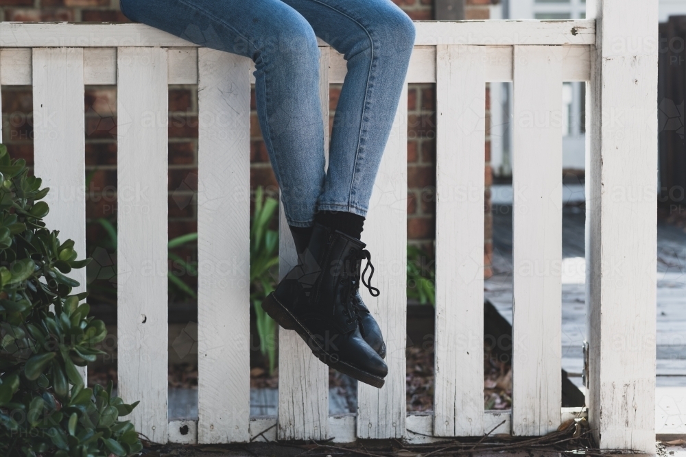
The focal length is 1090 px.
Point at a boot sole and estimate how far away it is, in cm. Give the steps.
Location: (315, 347)
Edge pixels: (263, 301), (380, 388)
Size in the image = sqrt((380 - 263)^2 + (388 - 301)^2) = 146 px
Real size ≈ 26.8 cm
Distance from the camera = focal length * real size / size in the image = 1090 * 26.8 / 146 = 200.1 cm
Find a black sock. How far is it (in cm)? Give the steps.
Location: (341, 222)
Edge pixels: (316, 215), (361, 227)
Size in the image = sqrt((361 - 316)^2 + (227 - 215)^2) = 47 px
Real size ≈ 8.5 cm
Distance from the camera = focal length * real size / size in the image = 1090 * 8.5 / 47 = 197.1 cm
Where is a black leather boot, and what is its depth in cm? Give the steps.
Location: (328, 305)
Edge pixels: (314, 227), (358, 380)
Size in the image = sqrt((358 - 314)^2 + (380 - 227)^2) = 159 px
Real size ≈ 29.1 cm
Distance from the camera = focal length * real size / size in the image = 1090 * 29.1 / 159 = 199.5 cm
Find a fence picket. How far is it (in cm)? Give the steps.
Location: (144, 236)
Edge pixels: (141, 47), (144, 434)
Size in the image = sqrt((144 - 141)^2 + (434 - 47)^2) = 387 px
Real size ≈ 76.6 cm
Distance from the camera = focal length * real size / size in the image = 1090 * 76.6 / 387 = 215.7 cm
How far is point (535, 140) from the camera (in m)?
2.170
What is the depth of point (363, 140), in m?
1.989
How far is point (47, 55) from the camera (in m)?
2.110
